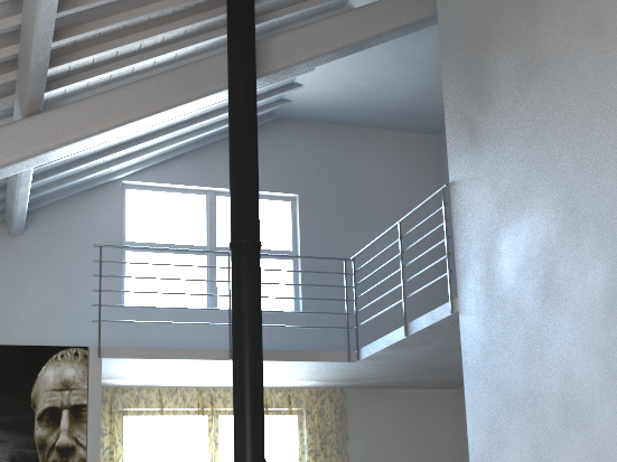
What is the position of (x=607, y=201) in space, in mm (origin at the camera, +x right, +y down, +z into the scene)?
(1772, -174, 5811)

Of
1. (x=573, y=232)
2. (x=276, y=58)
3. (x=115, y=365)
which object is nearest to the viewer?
(x=573, y=232)

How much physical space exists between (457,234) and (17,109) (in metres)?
3.56

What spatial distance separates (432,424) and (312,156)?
3.53 meters

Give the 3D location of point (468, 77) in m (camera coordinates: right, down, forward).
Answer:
(1.24, -1.19, 7.71)

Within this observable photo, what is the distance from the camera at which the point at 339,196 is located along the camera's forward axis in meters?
12.1

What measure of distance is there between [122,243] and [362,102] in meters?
3.21

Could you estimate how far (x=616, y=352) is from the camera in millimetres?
5613

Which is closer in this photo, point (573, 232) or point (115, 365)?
point (573, 232)

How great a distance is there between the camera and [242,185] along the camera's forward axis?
24.7 feet

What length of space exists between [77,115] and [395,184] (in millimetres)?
5326

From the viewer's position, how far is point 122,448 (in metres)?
15.5

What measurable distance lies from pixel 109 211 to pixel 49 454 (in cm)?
332

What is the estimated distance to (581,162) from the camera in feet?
20.0

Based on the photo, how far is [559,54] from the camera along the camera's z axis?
6456 mm

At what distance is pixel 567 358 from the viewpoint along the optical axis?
20.0 ft

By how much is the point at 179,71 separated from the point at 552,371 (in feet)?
13.0

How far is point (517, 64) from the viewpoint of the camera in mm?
6978

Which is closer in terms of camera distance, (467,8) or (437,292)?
(467,8)

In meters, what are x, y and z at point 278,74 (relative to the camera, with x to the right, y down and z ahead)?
(-0.25, -1.35, 8.68)

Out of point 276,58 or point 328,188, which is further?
point 328,188

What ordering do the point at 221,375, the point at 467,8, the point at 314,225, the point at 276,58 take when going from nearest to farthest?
the point at 467,8
the point at 276,58
the point at 221,375
the point at 314,225

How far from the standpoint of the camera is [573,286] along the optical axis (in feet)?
20.0
